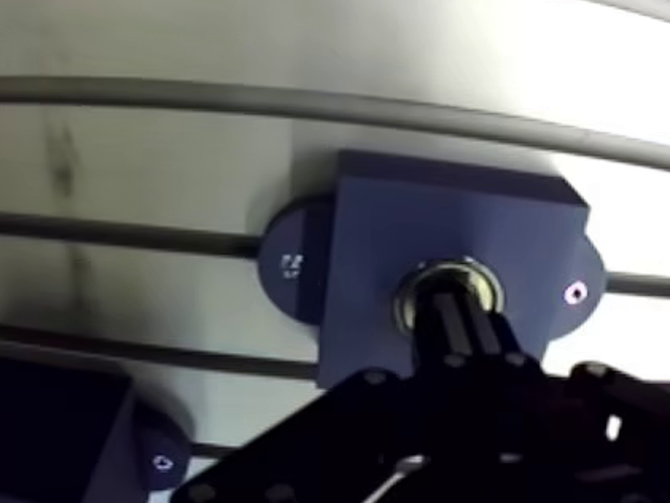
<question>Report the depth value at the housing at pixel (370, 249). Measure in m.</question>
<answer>I'd say 0.176 meters.</answer>
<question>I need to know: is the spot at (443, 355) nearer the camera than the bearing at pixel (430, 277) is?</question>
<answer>yes</answer>
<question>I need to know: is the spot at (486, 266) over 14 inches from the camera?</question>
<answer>no</answer>
